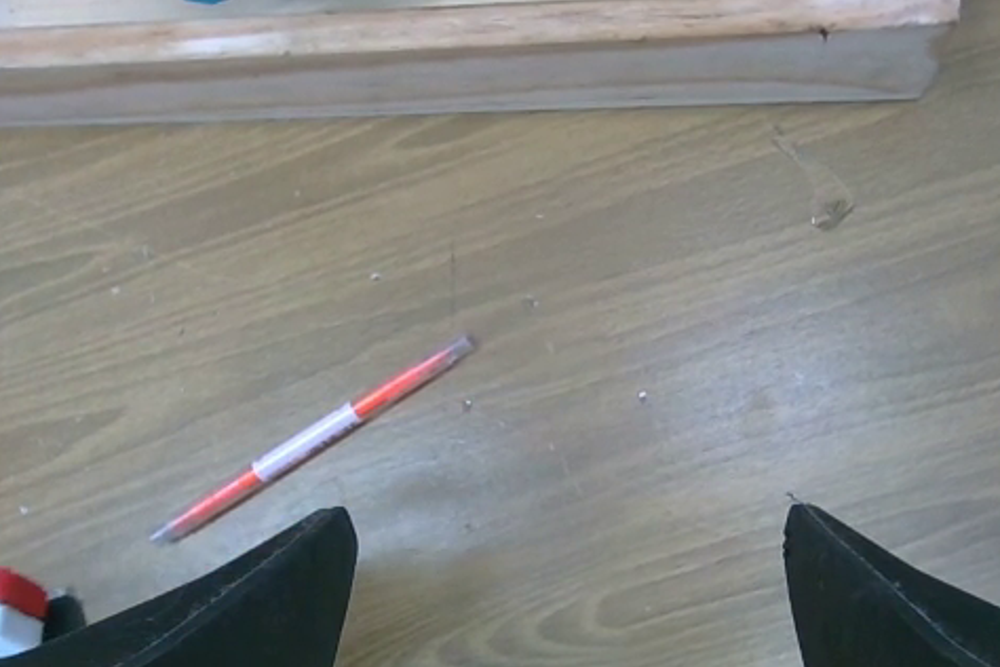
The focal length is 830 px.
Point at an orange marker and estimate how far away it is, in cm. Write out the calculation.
Position in the image: (393, 391)
Opposite edges: (154, 541), (470, 339)
Apparent span = √((470 − 154)² + (541 − 339)²) = 375 px
True span ≈ 16.0 cm
Depth = focal length × true span ÷ apparent span = 830 × 16.0 ÷ 375 = 35.4 cm
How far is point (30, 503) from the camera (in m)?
0.36
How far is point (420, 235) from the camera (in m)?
0.35
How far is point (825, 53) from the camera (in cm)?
29.4
